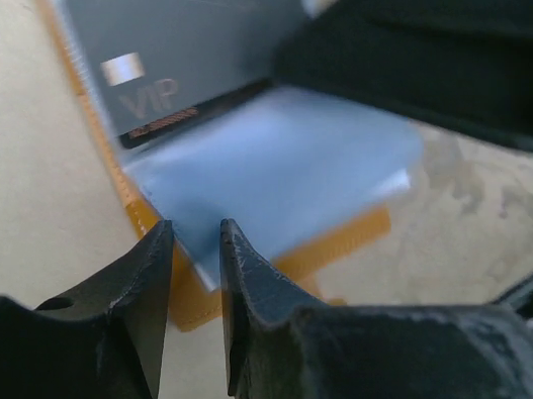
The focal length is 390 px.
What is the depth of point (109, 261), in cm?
14.9
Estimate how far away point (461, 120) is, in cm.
9.7
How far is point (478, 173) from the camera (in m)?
0.202
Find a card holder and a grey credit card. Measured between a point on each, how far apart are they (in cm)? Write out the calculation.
Card holder: pixel (194, 305), depth ≈ 15.9 cm
Grey credit card: pixel (176, 35), depth ≈ 13.9 cm
Difference in the image plane ≈ 10.3 cm
Depth difference = 15.9 - 13.9 = 2.0 cm
Distance = √(difference in the image plane² + depth difference²) = √(10.3² + 2.0²) = 10.5 cm
